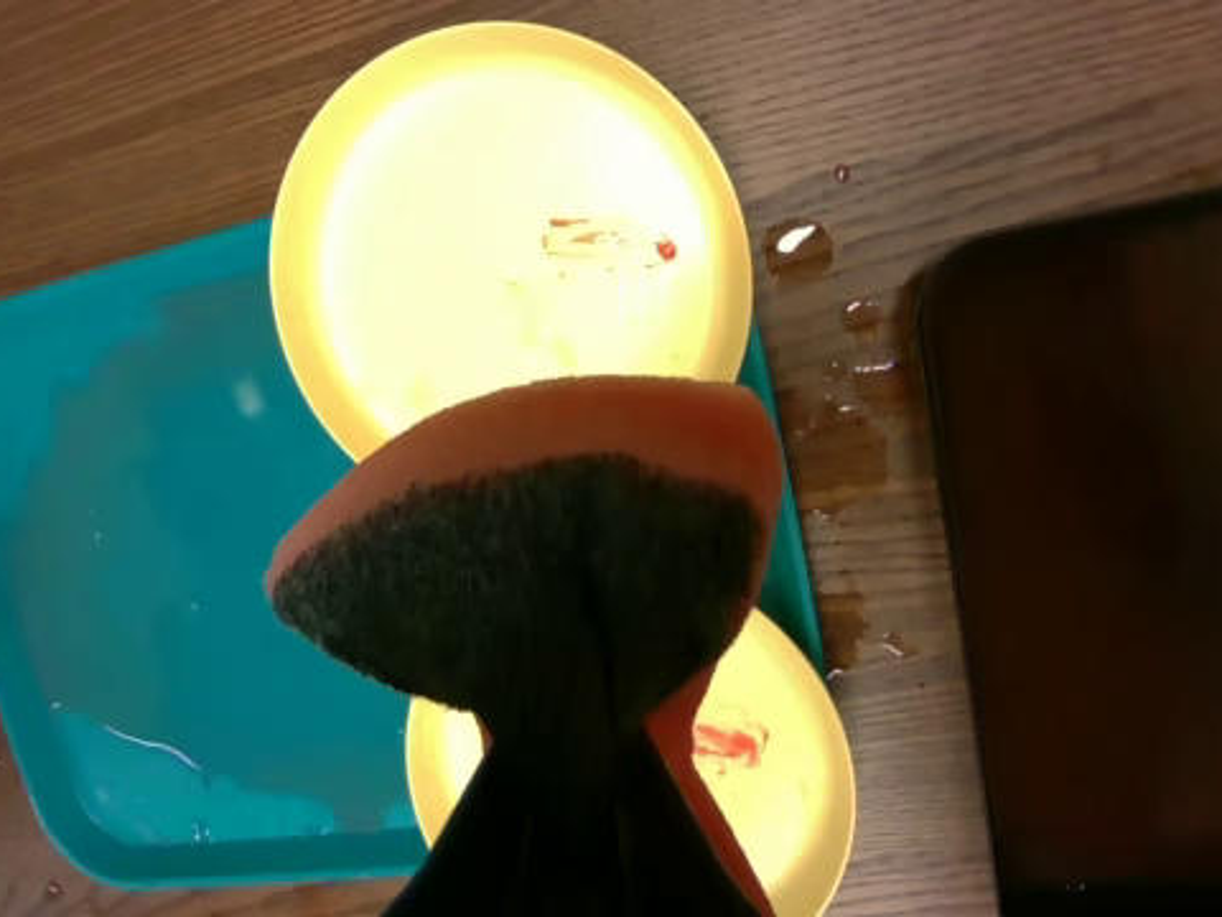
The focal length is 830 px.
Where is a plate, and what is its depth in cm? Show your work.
Position in the image: (512, 233)
Endpoints: (271, 270), (727, 175)
Size in the image = sqrt((727 - 271)^2 + (270 - 175)^2) = 466 px
True size ≈ 17.7 cm
Depth = focal length * true size / size in the image = 830 * 17.7 / 466 = 31.5 cm
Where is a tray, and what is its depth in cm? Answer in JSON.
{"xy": [123, 454], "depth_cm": 39.5}
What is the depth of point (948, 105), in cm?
29.0
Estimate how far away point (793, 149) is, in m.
0.305
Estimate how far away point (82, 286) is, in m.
0.373
